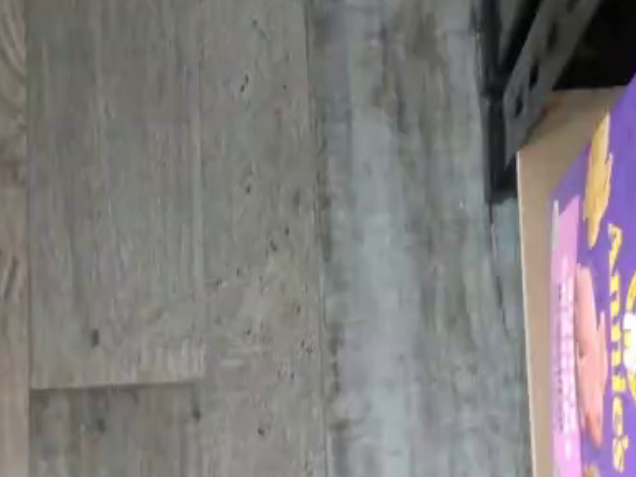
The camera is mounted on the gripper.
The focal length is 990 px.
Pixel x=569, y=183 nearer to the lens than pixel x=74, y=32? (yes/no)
Yes.
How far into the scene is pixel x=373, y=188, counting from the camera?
49cm.
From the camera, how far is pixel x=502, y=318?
48cm.
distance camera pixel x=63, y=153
50cm.
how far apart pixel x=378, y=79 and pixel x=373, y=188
6cm.
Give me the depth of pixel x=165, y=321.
49cm.
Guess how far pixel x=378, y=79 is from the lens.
50cm.
